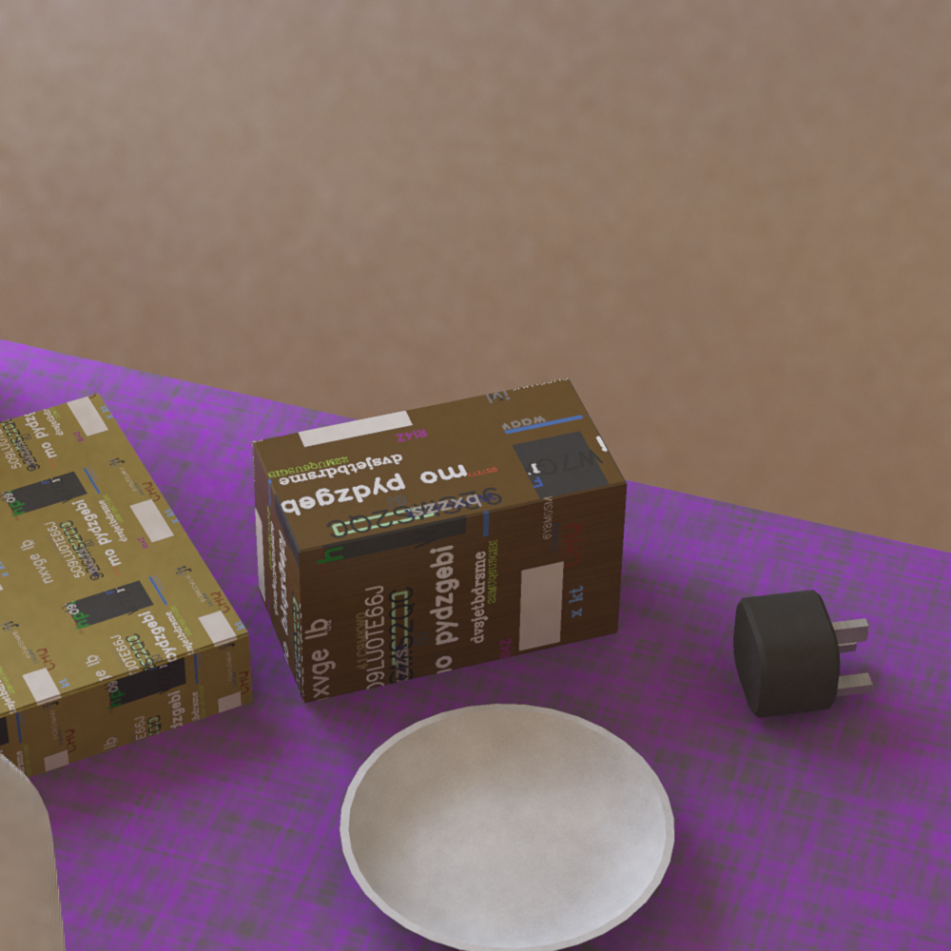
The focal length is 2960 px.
camera to the bowl at [507, 828] distance pls
Use inches. Answer in a sentence.
It's 41.8 inches away.
Quick check: how far is the plug at [794, 653] from the box at [438, 537] (inches)? Tell me briefly.
Around 5.4 inches.
Which is the far one, the surface at [518, 377] or the box at [438, 537]? Answer in a sentence.
I'd go with the surface at [518, 377].
When you look at this picture and think about how far things are from the camera, which would you say is nearer, the surface at [364, 219] or the surface at [461, 845]? Answer in a sentence.
The surface at [461, 845] is nearer.
Find the distance between the plug at [794, 653] and the camera. Use inches. Tell me briefly.
42.8 inches from the camera.
How far does the camera sit from the surface at [97, 701] (inches)? Answer in a sentence.
It's roughly 42.3 inches from the lens.
